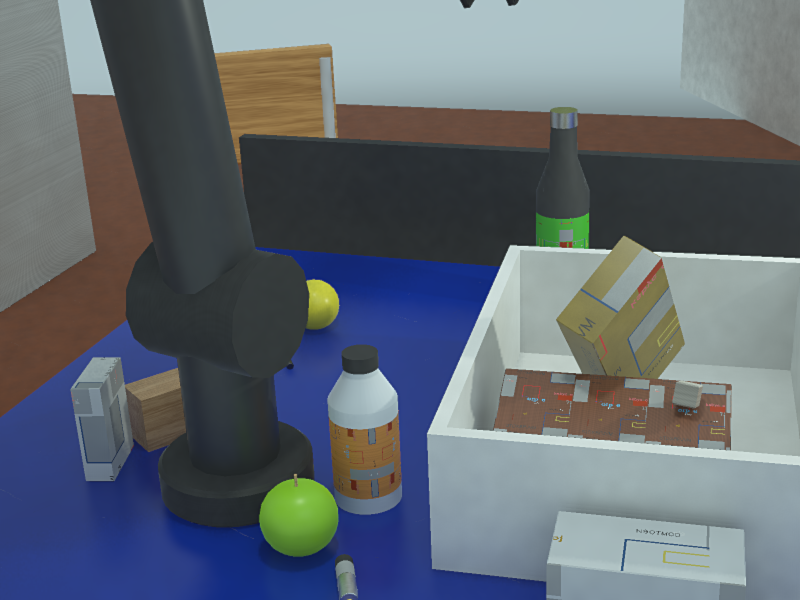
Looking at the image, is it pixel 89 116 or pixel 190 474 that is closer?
pixel 190 474

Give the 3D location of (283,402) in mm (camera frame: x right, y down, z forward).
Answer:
(-117, 103, 1177)

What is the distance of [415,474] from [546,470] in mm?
212

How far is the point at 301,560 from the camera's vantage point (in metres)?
0.930

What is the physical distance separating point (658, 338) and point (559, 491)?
0.854ft

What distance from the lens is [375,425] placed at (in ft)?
3.132

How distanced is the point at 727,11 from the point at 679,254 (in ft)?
14.920

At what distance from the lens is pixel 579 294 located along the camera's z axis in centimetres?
98.2

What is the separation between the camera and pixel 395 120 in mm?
5582

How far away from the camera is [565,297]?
121.6 cm

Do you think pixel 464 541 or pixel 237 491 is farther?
pixel 237 491

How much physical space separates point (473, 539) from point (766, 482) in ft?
0.723

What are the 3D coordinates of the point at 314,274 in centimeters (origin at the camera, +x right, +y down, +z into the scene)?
(-10.9, -3.3, 149.5)

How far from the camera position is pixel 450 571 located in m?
0.908

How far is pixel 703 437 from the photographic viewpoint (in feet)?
3.087

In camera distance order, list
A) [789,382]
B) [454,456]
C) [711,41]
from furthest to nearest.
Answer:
[711,41], [789,382], [454,456]

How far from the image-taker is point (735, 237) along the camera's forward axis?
1.480 m
